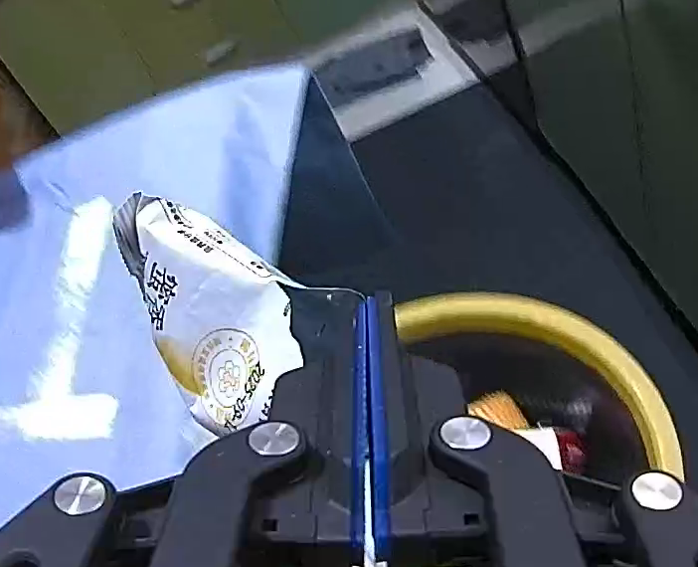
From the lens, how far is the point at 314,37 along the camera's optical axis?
1.80m

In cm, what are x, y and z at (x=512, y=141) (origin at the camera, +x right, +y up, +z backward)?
(38.2, 32.2, -135.8)

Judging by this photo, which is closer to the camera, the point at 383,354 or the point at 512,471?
the point at 512,471

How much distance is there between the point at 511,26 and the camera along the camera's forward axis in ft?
3.23

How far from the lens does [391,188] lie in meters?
1.44

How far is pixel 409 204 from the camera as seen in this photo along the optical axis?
4.547ft

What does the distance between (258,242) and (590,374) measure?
245mm

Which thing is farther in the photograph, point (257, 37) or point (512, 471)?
point (257, 37)

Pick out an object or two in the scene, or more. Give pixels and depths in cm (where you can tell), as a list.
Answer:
- yellow-rimmed bin [637, 388]
- snack bag [209, 317]: 16.2 cm

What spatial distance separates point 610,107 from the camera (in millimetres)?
742

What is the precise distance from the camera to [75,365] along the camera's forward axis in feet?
1.29

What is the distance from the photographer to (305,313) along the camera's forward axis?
150 millimetres

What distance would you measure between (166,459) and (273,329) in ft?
0.69

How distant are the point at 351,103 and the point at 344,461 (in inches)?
65.92

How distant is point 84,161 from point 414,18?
151.9cm

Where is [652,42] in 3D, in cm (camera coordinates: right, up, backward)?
(31.0, 23.1, -52.7)

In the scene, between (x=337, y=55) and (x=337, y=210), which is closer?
(x=337, y=210)

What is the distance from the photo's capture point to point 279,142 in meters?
0.49
